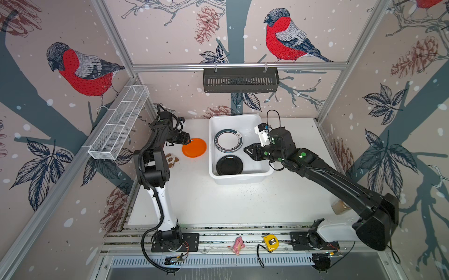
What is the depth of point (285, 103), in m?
1.181
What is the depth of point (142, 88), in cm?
89.6
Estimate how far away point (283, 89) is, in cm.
110.5
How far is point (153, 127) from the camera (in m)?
0.712
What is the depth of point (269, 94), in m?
1.122
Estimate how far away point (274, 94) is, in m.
1.124
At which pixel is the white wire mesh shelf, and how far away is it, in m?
(133, 97), 0.926 m
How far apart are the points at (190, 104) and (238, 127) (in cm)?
37.4
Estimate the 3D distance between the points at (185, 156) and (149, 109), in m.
0.439
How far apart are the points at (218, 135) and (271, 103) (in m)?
0.431
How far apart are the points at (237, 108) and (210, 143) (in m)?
0.404
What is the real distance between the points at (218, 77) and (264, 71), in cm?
26.1
